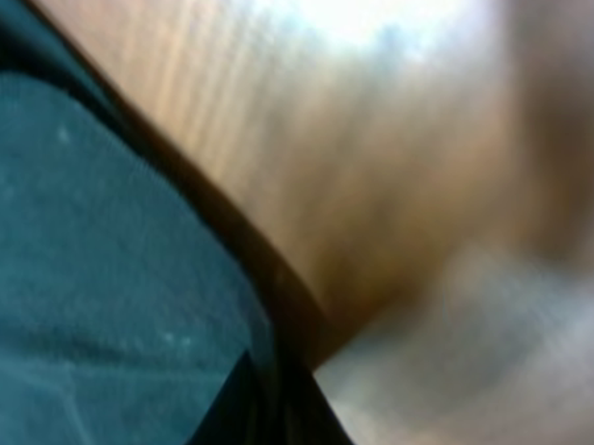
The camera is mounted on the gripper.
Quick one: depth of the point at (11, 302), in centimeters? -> 11.4cm
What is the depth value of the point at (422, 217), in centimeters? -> 6.6cm
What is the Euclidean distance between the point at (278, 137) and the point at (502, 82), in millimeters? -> 31mm
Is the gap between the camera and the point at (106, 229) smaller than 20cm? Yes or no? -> Yes
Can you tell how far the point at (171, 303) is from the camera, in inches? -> 3.8in
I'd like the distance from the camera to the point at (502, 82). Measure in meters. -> 0.052m
